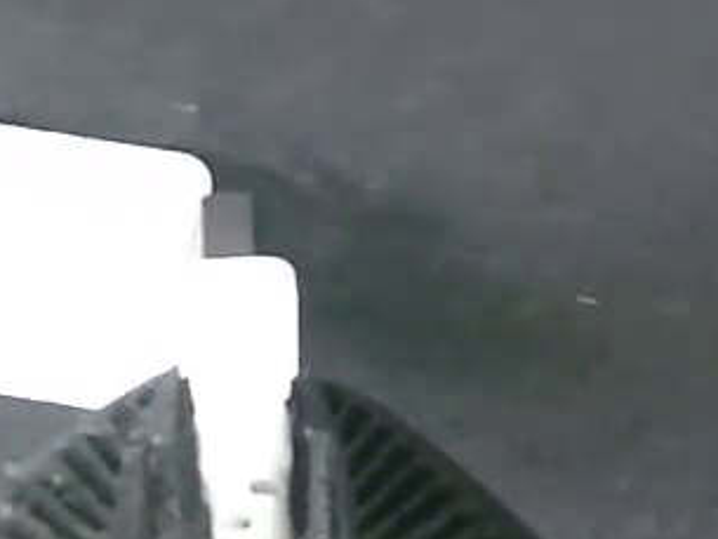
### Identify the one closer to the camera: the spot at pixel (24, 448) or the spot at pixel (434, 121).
The spot at pixel (434, 121), I think.

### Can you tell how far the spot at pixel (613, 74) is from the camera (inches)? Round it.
Estimated at 5 in.

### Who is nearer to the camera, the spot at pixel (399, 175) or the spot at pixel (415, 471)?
The spot at pixel (415, 471), by the look of it.

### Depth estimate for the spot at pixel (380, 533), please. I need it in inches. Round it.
Roughly 4 in.

